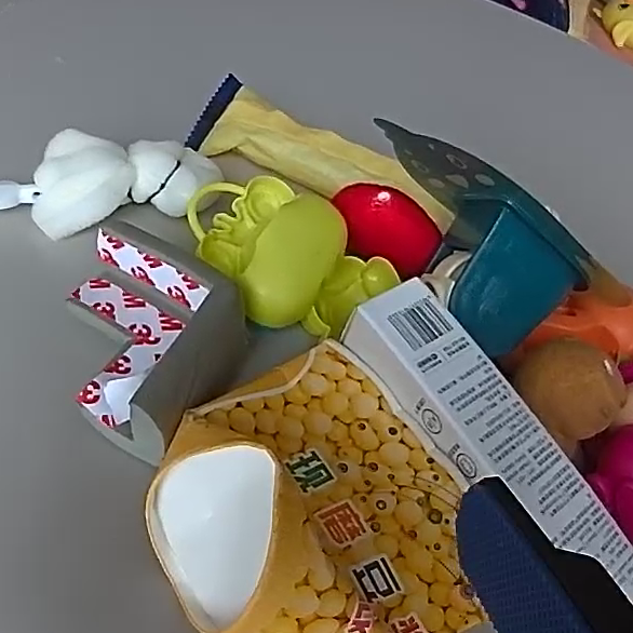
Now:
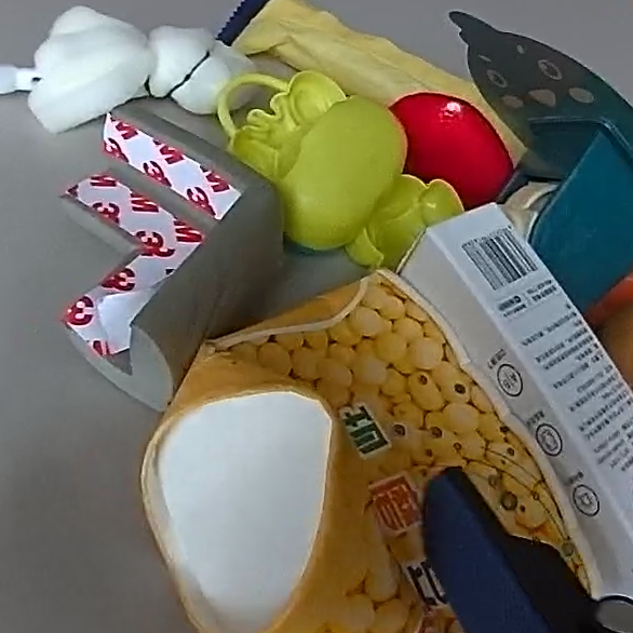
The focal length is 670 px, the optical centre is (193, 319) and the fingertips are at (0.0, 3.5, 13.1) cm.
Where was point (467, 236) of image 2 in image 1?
[392, 309]
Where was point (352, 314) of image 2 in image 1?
[303, 379]
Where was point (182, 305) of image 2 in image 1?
[168, 383]
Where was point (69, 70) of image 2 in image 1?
[64, 188]
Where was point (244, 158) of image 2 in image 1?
[211, 259]
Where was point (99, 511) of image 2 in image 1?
[114, 546]
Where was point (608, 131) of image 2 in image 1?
[511, 206]
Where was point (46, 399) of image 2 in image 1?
[63, 463]
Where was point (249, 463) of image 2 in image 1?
[223, 501]
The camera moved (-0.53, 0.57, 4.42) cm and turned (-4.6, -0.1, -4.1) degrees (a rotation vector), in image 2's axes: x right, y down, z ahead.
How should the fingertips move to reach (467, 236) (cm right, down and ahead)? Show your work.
Same point in image 1: (392, 309)
Lens distortion: too large to triangulate
Estimated depth ≈ 15.3 cm
Right of the camera ≈ 6.7 cm
Down from the camera ≈ -2.0 cm
Offset = (right, down, depth) − fingertips = (6.7, -2.0, 15.3) − (0.0, 3.5, 13.1) = (6.7, -5.5, 2.2) cm
Between the fingers? no
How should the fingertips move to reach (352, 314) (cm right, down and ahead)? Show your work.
Same point in image 1: (303, 379)
Lens distortion: small
Without the rotation = (303, 379) rotated by (4.6, 0.1, 4.1) degrees = (301, 333)
Shift in x = 301 − 352 = -51 px
Pixels from centre = 301 − 193 = 108 px
Depth = (focal length × move right − pixels from centre × move ahead) / shift = (670 × (-0.53) − 108 × 4.42) / (-51) = (-355.1 − 477.36) / (-51) = -832.46 / (-51) = 16.3 cm
Right of the camera = (x − centre x) × depth / focal length = (352 − 193) × 16.3 / 670 = 3.9 cm
Down from the camera = (y − centre y) × depth / focal length = (314 − 319) × 16.3 / 670 = -0.1 cm
Offset = (right, down, depth) − fingertips = (3.9, -0.1, 16.3) − (0.0, 3.5, 13.1) = (3.9, -3.6, 3.2) cm
Between the fingers? no
